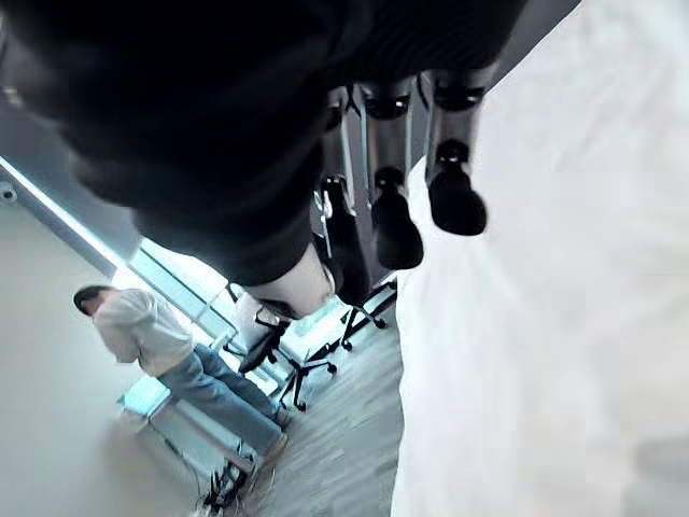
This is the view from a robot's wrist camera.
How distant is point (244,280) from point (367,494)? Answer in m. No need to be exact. Roughly 1.24 m
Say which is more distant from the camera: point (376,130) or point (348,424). Point (348,424)
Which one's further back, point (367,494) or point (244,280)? Point (367,494)
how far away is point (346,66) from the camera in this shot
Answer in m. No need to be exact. Roughly 0.08 m
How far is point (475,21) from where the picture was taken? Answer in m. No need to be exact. Roughly 0.08 m
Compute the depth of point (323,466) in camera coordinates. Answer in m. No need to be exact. Roughly 1.41 m
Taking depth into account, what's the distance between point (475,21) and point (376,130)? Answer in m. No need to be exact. Roughly 0.06 m
